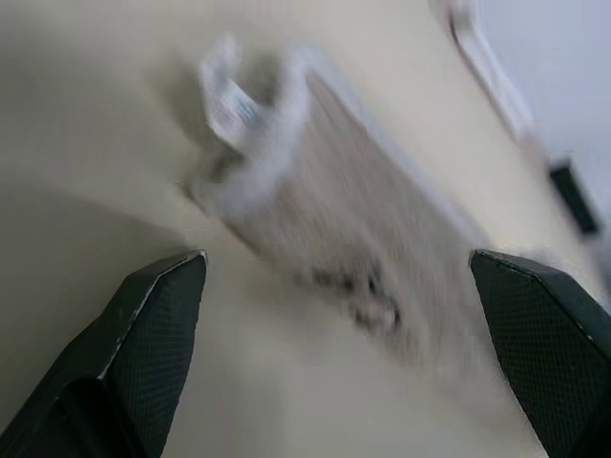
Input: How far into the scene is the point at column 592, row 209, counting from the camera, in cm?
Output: Around 71.6cm.
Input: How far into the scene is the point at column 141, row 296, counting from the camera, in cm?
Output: Around 6.7cm.
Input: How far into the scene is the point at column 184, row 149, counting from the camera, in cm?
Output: Around 10.5cm.
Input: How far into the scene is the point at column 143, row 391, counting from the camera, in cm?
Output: Around 6.4cm.
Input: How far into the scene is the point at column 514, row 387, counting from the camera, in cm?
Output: Around 7.8cm.
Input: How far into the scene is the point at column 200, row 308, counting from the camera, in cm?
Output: Around 9.4cm.
